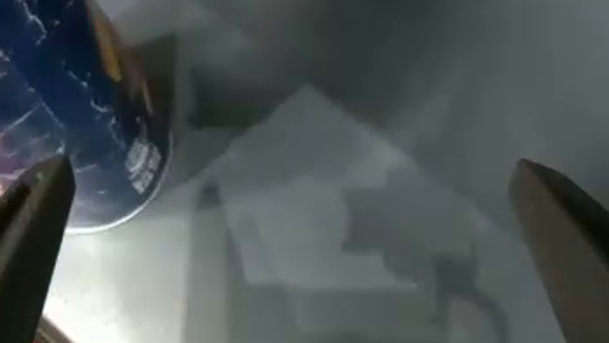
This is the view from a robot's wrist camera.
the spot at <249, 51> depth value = 25.0 centimeters
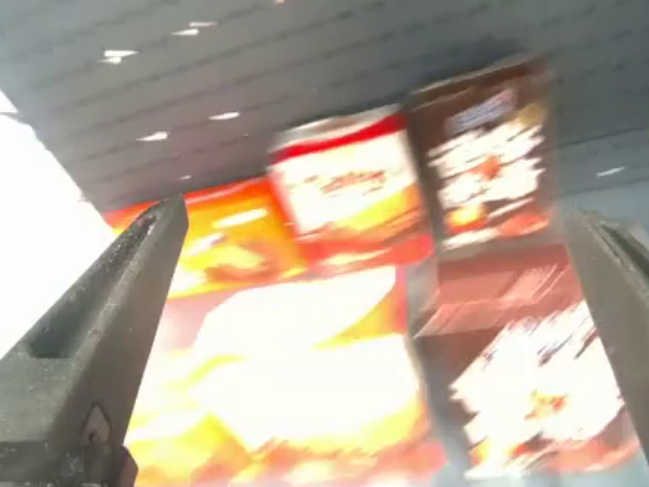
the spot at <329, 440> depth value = 28.8 centimeters
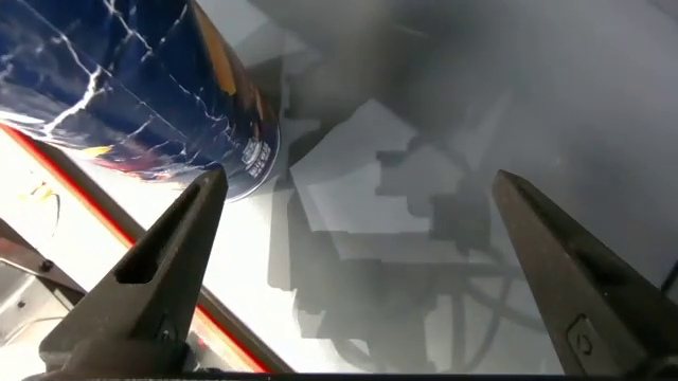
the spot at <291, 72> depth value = 20.6 centimeters
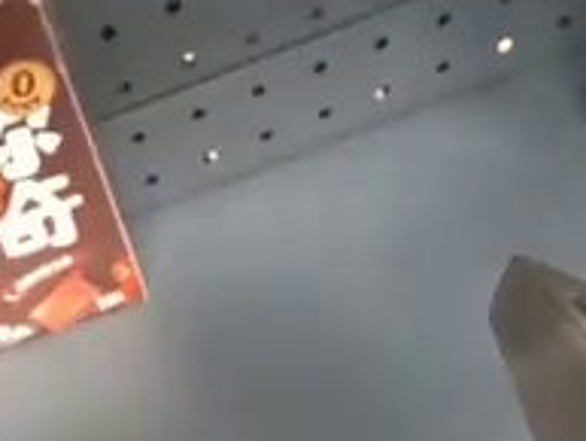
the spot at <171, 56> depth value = 37.7 centimeters
